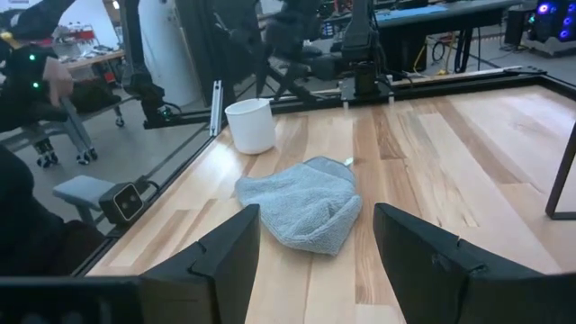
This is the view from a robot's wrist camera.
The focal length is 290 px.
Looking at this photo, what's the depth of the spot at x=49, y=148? Approximately 308.5cm.
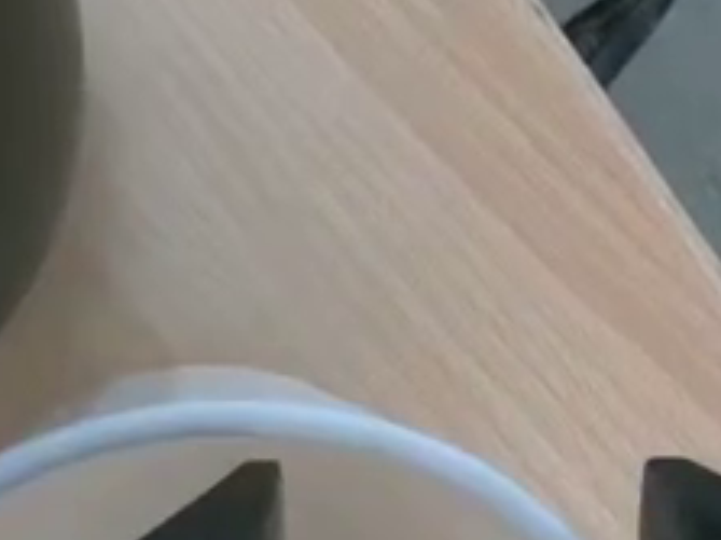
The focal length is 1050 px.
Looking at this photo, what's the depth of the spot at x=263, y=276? Approximately 18.0cm.
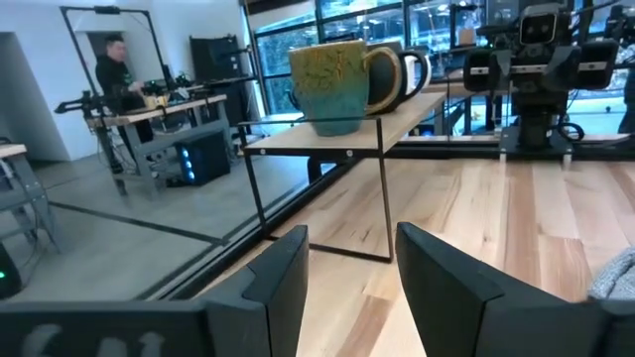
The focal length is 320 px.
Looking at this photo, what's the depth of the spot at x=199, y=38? Approximately 397.9cm.
